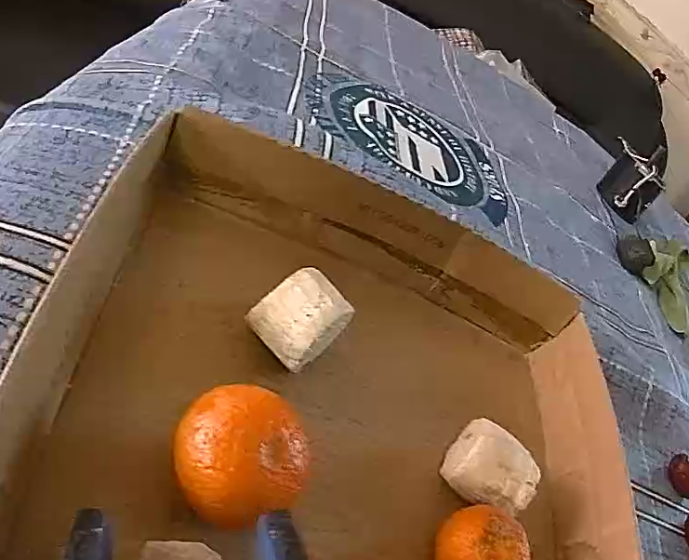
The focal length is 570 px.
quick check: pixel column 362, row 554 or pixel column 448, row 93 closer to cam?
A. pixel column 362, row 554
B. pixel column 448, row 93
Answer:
A
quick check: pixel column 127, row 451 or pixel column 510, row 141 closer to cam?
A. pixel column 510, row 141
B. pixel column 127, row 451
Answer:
B
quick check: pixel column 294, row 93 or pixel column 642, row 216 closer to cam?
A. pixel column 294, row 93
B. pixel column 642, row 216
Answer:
A
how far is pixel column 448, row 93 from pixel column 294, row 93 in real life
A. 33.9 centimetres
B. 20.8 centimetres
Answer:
B
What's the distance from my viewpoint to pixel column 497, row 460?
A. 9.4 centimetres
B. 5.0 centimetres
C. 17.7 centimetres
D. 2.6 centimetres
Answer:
C
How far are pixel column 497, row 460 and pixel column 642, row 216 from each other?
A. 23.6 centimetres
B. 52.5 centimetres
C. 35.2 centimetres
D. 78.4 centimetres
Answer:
B
